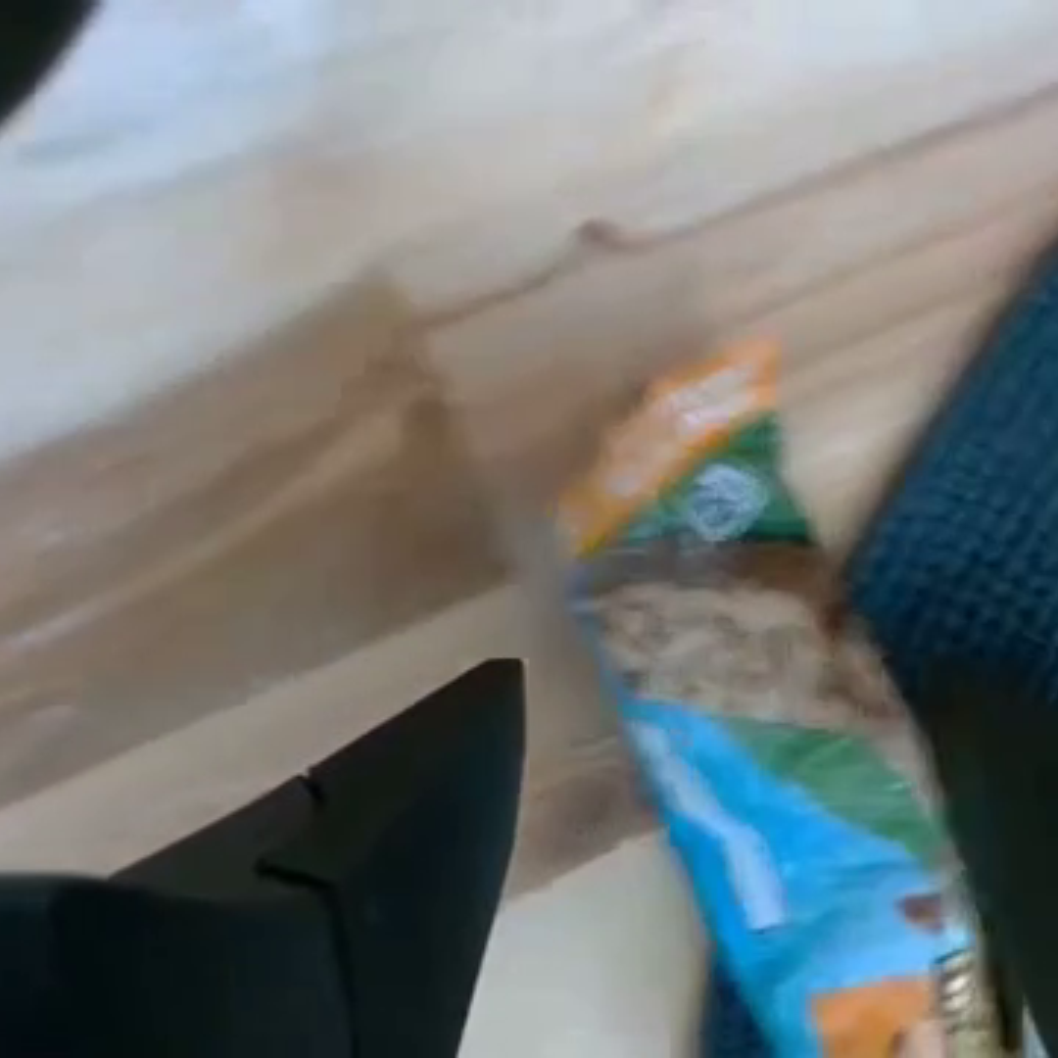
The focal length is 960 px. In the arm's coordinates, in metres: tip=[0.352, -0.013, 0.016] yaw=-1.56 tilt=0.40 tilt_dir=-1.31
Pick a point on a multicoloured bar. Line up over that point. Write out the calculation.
Multicoloured bar: pixel (742, 692)
Where the gripper would land: (733, 698)
Gap right in the image ≈ 0.001 m
Gap up in the image ≈ 0.000 m
Image right, in the arm's axes = (cos(yaw), sin(yaw)) = (cos(-1.56), sin(-1.56)) = (0.011, -1.000)
Image up, in the arm's axes = (-sin(yaw), cos(yaw)) = (1.000, 0.011)
Move = gap right × image right + gap up × image up = 0.001 × (0.011, -1.000) + 0.000 × (1.000, 0.011) = (0.000, -0.001) m
Goal = tip + move = (0.352, -0.013) + (0.000, -0.001) = (0.352, -0.014) m
Length of the move = √(0.000² + (-0.001)²) = 0.001 m
Lined up before moving (within 0.02 m)? 0.001 < 0.02, so yes
